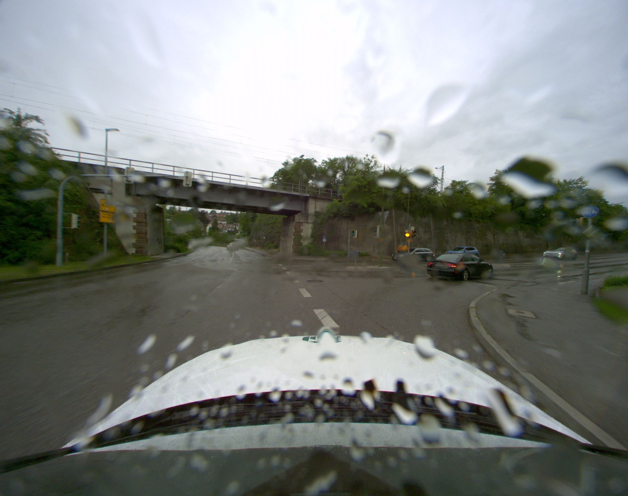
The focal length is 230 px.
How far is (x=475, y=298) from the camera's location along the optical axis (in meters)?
6.99

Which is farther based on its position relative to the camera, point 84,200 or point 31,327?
point 84,200

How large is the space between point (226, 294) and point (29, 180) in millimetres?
18296

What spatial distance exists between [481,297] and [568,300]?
274cm

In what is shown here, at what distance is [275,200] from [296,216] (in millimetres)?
3328

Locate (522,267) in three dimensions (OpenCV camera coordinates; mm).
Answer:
(17456, 1730, 20133)

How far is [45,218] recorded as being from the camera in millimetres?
14819

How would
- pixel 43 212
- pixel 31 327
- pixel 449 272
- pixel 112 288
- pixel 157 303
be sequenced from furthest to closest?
pixel 43 212, pixel 449 272, pixel 112 288, pixel 157 303, pixel 31 327

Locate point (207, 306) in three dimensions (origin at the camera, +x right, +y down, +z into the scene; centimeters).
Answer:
(-288, 153, 611)

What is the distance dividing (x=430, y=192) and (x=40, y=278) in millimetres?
34924

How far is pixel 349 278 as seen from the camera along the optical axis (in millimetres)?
11716

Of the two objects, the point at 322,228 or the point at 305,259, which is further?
the point at 322,228

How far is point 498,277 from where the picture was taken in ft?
44.3

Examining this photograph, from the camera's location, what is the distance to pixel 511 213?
36.0 m

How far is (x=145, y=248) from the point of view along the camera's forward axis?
25273 millimetres

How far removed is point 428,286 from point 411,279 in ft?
7.28

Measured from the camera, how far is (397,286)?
955cm

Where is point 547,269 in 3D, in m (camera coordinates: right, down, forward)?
(17.84, 1.78, 18.28)

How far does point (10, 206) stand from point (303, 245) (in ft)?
78.6

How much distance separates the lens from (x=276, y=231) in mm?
47562

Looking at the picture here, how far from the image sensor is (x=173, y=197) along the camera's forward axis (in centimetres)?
2666

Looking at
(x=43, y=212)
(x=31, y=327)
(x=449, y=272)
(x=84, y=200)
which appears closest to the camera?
(x=31, y=327)

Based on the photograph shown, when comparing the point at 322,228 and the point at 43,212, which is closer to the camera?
the point at 43,212
